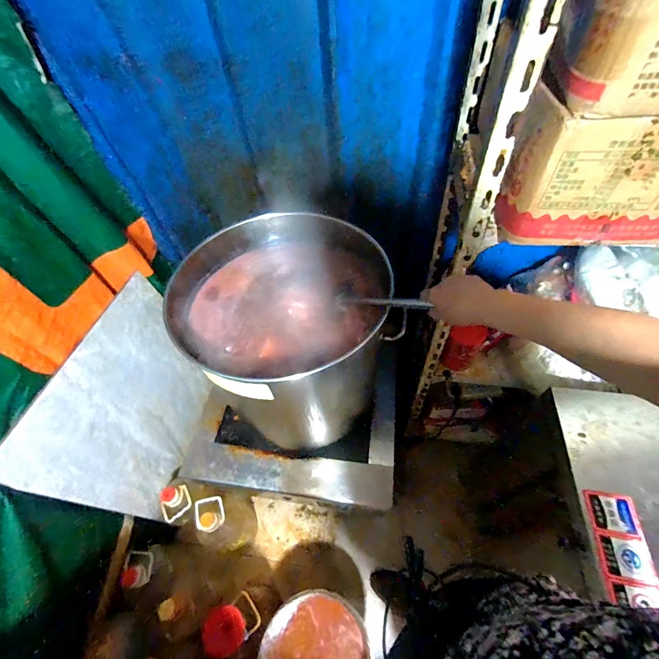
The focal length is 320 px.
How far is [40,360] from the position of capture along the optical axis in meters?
0.78

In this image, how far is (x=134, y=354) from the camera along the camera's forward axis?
102.9 centimetres

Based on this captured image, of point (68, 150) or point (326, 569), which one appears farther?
point (326, 569)

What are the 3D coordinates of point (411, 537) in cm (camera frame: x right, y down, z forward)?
(30.3, 76.9, 118.2)

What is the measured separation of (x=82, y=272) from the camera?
2.893 ft

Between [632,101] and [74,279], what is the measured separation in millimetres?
1130

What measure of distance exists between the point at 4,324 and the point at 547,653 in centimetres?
101.5

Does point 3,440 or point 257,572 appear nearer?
point 3,440

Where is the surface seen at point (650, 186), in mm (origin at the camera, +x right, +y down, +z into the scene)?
(394, -176, 394)

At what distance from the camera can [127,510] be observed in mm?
1027

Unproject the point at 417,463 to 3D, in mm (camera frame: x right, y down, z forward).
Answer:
(347, 526, 1260)

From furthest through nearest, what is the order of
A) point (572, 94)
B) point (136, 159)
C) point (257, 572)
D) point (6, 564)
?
1. point (257, 572)
2. point (136, 159)
3. point (6, 564)
4. point (572, 94)

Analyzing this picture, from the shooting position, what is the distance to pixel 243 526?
1218mm

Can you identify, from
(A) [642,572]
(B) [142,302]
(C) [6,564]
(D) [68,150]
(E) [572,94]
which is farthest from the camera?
(B) [142,302]

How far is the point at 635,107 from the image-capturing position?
12.91 inches

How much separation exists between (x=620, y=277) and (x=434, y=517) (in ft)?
3.21

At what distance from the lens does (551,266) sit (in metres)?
0.90

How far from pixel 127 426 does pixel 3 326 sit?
0.45 meters

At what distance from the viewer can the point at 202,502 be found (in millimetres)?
1038

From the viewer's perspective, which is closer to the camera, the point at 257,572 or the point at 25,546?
the point at 25,546

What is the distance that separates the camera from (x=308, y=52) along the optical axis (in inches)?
27.17

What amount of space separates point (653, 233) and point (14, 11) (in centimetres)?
121.6

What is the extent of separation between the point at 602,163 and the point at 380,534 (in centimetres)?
127.8
